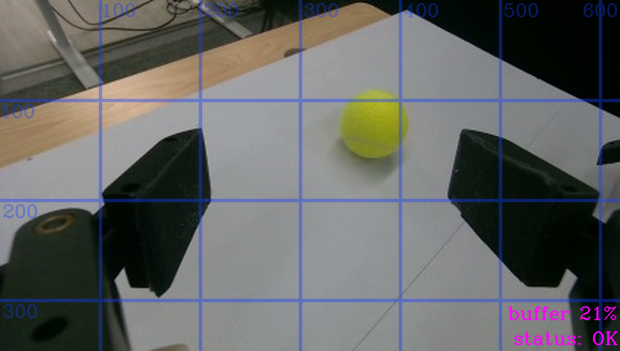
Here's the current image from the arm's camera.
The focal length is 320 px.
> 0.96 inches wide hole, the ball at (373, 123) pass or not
No.
